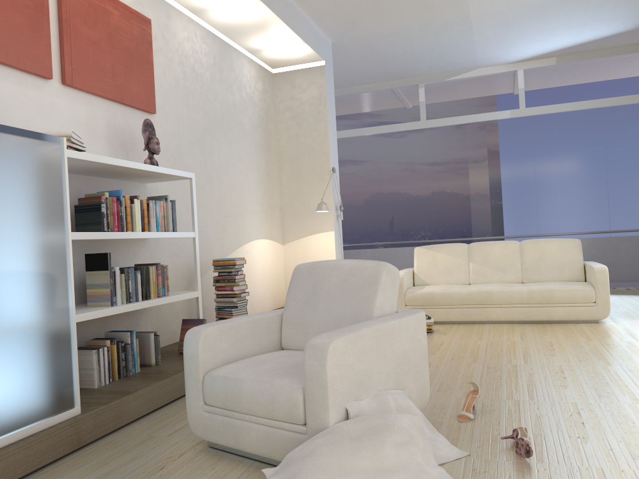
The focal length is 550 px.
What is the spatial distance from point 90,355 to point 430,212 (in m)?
12.4

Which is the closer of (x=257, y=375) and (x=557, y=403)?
(x=257, y=375)

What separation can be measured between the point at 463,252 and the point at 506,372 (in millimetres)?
2855

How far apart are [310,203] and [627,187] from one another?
4.82m

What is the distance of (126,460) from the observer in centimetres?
256

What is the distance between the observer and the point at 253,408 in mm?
2420

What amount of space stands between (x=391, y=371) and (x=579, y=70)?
821 cm

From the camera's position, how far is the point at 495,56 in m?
8.25

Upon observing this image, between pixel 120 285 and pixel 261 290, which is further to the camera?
pixel 261 290

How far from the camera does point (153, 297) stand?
12.8 ft

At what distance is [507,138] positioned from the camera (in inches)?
344

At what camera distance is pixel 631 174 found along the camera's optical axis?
818 cm

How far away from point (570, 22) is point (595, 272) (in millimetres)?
3500

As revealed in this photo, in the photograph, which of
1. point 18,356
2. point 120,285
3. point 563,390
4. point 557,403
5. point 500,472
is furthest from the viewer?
point 120,285

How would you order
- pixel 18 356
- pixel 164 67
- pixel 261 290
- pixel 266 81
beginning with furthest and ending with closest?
1. pixel 266 81
2. pixel 261 290
3. pixel 164 67
4. pixel 18 356

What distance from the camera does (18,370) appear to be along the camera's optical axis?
2452 mm

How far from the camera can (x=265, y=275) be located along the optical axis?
661 cm

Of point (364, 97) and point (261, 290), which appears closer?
point (261, 290)

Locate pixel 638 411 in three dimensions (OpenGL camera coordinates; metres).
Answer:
(1.63, -0.89, -2.84)

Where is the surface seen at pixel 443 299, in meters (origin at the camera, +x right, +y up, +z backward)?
(1.33, -0.64, -5.94)

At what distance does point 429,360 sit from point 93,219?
2.62 meters

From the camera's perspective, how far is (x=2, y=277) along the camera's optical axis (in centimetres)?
240

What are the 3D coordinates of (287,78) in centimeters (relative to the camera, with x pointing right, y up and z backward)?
(-41, 207, -712)
